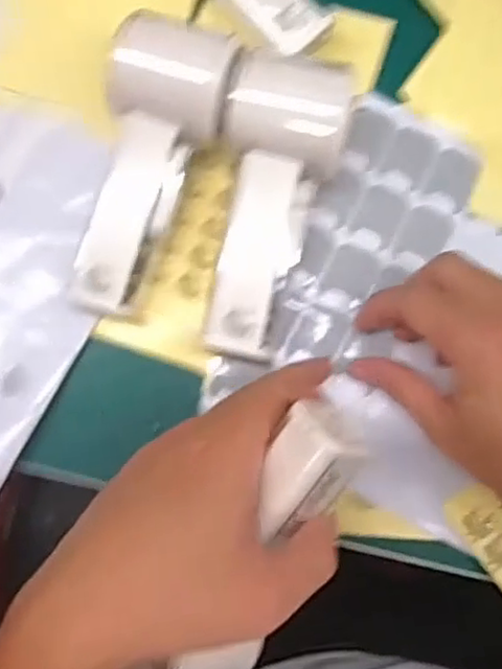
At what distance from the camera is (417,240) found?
38.0 centimetres

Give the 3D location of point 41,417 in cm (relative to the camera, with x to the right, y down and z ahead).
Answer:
(-10.9, 4.3, 37.1)

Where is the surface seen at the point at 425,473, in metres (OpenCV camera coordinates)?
(0.090, 0.071, 0.367)

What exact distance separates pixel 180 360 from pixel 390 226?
134mm

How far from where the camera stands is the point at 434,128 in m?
0.386

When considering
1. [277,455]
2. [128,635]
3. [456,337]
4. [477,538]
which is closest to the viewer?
[128,635]

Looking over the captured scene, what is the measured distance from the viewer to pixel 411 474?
367 mm

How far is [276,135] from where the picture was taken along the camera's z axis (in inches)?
13.50

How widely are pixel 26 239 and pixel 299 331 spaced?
158 millimetres

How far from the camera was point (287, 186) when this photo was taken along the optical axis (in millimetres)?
350

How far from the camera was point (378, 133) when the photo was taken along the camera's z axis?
0.384 meters

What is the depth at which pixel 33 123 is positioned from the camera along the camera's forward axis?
0.387m

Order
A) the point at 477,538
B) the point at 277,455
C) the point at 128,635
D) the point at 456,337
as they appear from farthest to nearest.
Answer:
the point at 477,538 > the point at 456,337 > the point at 277,455 > the point at 128,635

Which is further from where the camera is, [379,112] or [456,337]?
[379,112]

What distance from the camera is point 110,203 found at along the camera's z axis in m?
0.352

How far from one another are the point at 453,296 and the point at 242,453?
0.415 feet

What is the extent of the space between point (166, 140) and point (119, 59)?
0.148ft

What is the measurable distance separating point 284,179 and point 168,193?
2.32 inches

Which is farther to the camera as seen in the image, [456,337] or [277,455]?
[456,337]

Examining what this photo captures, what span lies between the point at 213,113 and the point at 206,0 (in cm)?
9.5

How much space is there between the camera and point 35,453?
36.9cm

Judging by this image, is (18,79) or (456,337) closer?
(456,337)

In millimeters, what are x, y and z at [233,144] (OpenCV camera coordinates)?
(-9, -95, 351)
